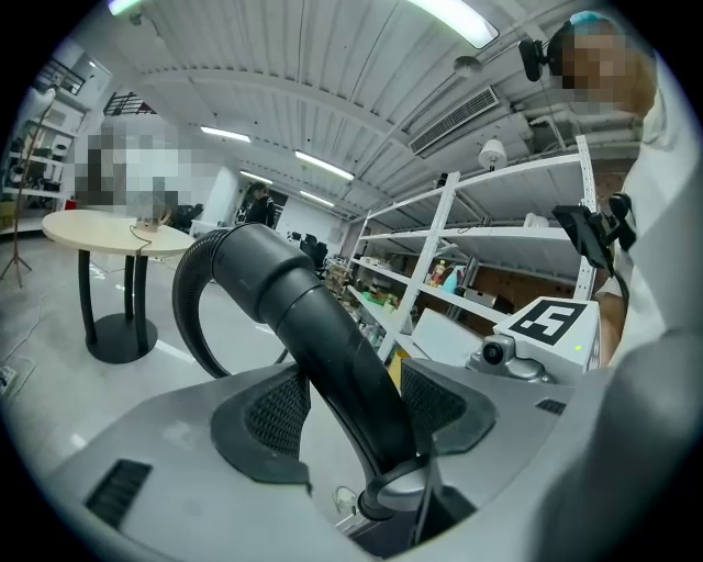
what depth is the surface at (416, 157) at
In camera coordinates, the surface at (416, 157) has a depth of 190.1 centimetres.
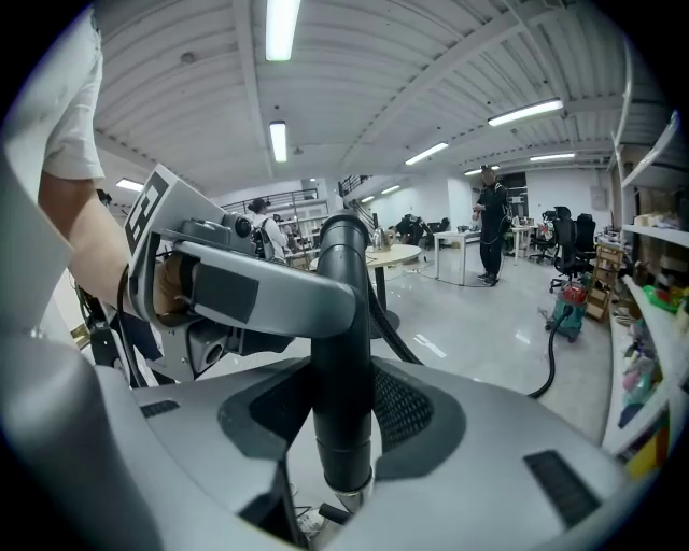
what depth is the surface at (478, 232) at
In camera coordinates, the surface at (478, 232) has a depth of 196.1 centimetres.
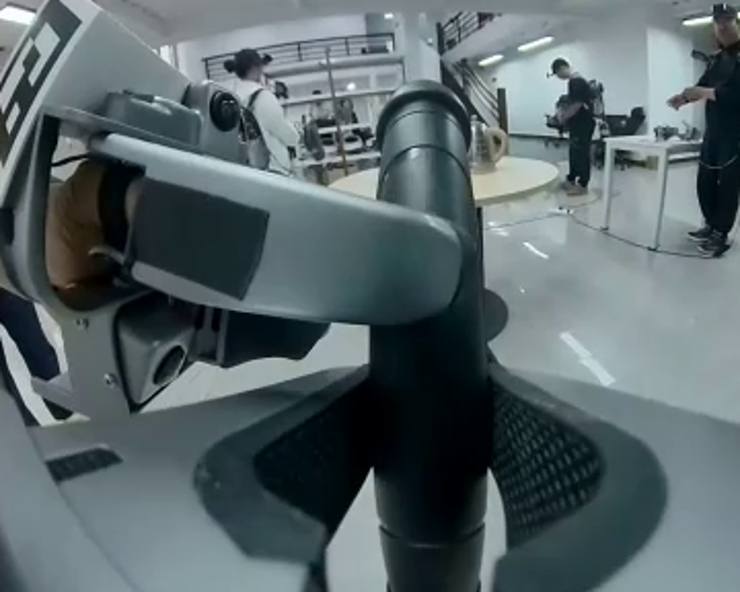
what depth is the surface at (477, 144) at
In camera coordinates, the surface at (477, 144) has a depth of 106.7 centimetres.
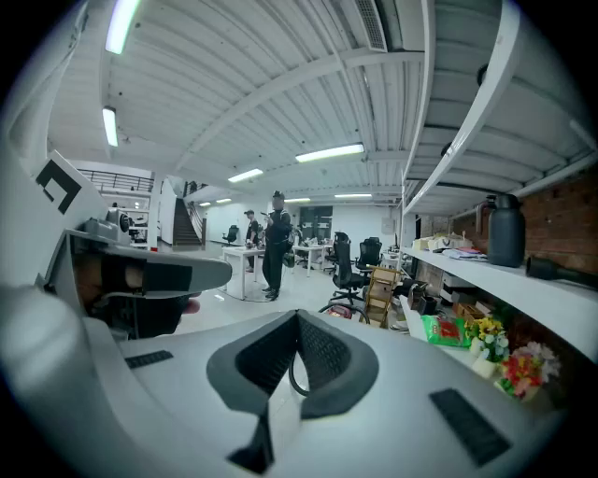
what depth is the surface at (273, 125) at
In camera coordinates, the surface at (273, 125) has a depth of 197.4 centimetres.
